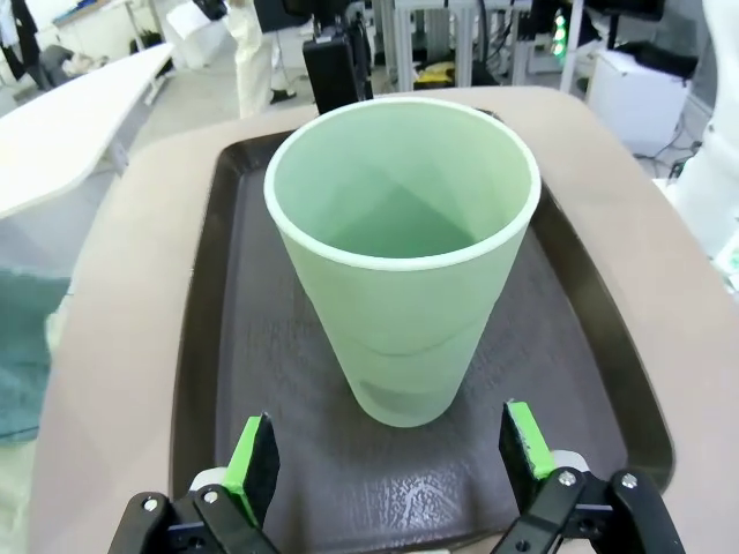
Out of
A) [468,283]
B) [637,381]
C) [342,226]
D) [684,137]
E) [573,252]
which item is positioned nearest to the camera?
[468,283]

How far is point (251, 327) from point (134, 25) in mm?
3388

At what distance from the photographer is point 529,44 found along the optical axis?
1.560m

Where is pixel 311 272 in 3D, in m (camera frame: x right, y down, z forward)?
(-0.016, -0.003, 0.120)

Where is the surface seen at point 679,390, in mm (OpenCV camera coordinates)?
(220, 75, 231)

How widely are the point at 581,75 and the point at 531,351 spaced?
9.558 ft

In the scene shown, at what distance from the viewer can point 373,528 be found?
200 mm

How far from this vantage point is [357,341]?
144 millimetres

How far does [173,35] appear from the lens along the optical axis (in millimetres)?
2789

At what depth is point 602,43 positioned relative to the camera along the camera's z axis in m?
1.995

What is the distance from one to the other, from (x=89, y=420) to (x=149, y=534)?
0.767 feet

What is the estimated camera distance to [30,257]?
1.636 meters

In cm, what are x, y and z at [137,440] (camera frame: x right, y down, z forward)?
(-15.4, 10.5, 23.9)

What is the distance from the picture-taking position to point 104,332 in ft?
0.965

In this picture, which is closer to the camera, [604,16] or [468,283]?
[468,283]

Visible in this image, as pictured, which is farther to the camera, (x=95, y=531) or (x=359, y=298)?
(x=95, y=531)

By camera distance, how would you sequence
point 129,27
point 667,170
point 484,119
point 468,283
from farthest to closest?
point 129,27 > point 667,170 > point 484,119 > point 468,283

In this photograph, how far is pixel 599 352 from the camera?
0.249 meters

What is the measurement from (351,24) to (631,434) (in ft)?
1.077

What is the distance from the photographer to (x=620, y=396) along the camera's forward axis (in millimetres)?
226

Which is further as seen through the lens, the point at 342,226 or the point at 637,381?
the point at 637,381

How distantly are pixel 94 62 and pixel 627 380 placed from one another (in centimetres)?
369.6

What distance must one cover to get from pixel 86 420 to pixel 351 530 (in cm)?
20.6
